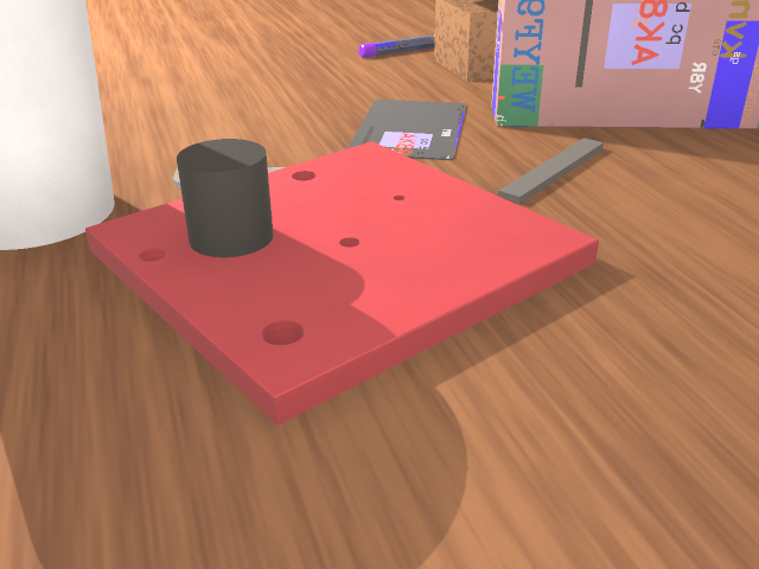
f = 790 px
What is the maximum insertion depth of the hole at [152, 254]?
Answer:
~4 millimetres.
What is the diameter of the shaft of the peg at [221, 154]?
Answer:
~31 millimetres.
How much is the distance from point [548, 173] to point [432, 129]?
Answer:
~83 millimetres.
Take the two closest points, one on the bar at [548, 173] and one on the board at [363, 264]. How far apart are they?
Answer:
~15 millimetres.
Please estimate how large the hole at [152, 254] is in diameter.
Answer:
~10 millimetres.
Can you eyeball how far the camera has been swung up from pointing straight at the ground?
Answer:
~59°.
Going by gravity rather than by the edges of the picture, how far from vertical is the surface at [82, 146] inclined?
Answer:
~3°.
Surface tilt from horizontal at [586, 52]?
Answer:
~90°.
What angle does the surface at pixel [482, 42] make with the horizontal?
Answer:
~90°.
